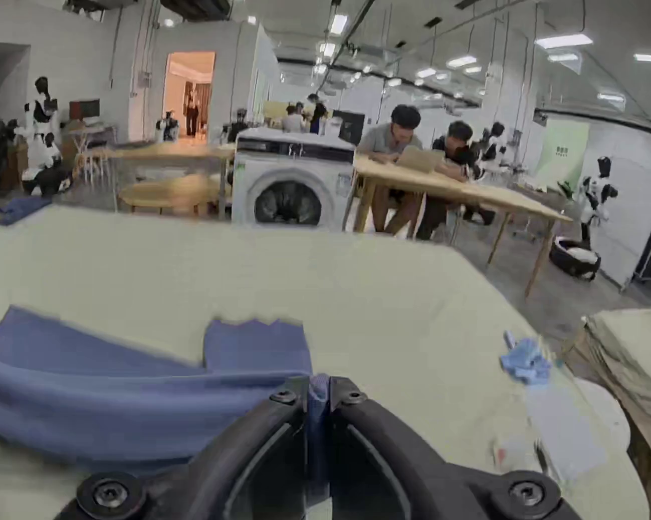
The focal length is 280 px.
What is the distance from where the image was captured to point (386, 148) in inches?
81.04

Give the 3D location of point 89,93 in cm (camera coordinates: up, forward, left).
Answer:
(318.0, 355.5, 448.3)

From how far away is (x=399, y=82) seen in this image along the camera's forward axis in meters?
6.79

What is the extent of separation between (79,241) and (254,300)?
60.0 cm

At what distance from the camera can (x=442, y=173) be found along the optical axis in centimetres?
197.2

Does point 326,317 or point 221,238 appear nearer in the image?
point 326,317

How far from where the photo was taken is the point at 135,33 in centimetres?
355.0

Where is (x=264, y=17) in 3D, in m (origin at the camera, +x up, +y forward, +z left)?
(6.473, 5.650, 1.576)

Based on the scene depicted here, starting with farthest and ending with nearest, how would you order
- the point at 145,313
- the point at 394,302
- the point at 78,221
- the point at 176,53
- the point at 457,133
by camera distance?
1. the point at 176,53
2. the point at 457,133
3. the point at 78,221
4. the point at 394,302
5. the point at 145,313

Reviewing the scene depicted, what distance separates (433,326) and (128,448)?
1.907ft

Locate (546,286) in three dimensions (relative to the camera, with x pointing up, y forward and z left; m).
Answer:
(-0.270, 2.317, -2.232)

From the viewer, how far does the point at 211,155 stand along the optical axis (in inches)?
50.19

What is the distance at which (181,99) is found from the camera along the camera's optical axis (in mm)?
5166

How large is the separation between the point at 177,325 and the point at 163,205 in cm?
120.8

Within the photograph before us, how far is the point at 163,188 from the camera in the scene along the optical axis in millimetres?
1669

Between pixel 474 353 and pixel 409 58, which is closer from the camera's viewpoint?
pixel 474 353

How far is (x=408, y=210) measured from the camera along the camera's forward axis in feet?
6.89

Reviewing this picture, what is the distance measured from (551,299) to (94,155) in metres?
3.58

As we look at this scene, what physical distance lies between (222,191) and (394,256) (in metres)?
1.19

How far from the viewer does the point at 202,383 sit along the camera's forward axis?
31.2 centimetres

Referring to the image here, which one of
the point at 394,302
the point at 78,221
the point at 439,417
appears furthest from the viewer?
the point at 78,221

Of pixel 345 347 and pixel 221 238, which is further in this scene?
pixel 221 238

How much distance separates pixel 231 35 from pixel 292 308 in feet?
21.09
